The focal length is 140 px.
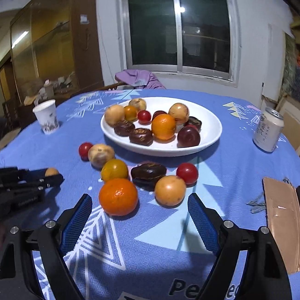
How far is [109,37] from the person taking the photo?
1064 millimetres

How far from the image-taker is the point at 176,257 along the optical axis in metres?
0.115

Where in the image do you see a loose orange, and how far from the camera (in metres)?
[118,197], 0.140 metres

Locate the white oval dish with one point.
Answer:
[209, 138]

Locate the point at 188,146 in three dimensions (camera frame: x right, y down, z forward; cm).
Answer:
(6.3, -0.6, 22.7)

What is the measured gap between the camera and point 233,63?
104.1 cm

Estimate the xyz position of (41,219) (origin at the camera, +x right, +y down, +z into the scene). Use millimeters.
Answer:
(-152, 96, 138)

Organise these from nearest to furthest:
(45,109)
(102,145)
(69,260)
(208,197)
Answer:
(69,260), (208,197), (102,145), (45,109)

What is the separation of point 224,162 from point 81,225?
23.6 cm

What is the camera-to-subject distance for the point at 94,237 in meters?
0.131

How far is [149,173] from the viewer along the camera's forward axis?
0.174 metres

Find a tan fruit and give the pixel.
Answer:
[170, 190]

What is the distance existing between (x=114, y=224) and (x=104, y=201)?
33 millimetres

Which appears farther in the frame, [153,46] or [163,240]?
[153,46]

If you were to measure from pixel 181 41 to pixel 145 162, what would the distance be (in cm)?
139.8

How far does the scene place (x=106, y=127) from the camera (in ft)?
0.897

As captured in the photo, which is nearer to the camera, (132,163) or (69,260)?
(69,260)

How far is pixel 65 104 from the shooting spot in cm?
52.0

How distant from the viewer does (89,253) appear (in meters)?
0.115

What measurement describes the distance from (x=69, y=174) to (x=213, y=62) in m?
1.515
